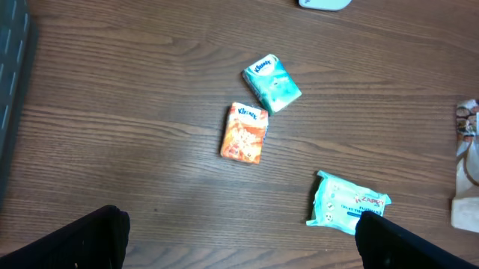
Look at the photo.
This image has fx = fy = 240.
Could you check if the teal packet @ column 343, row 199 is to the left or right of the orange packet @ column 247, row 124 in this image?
right

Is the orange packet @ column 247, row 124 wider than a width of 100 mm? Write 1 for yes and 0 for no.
0

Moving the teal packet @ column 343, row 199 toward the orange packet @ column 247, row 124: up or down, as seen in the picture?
up

